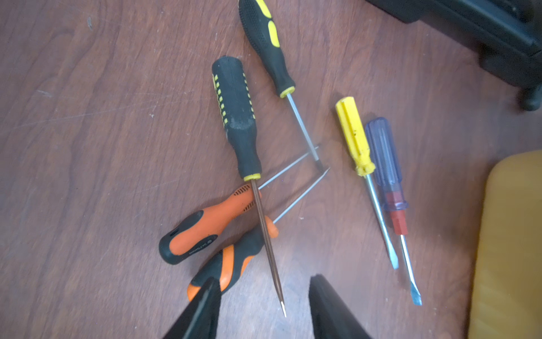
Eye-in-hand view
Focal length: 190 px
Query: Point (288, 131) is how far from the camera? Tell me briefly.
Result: Point (288, 131) sits about 176 mm away.
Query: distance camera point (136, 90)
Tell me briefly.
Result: Estimated at 157 mm.
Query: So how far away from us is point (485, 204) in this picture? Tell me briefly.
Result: I'd say 198 mm.
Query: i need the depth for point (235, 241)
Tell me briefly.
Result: Around 162 mm.
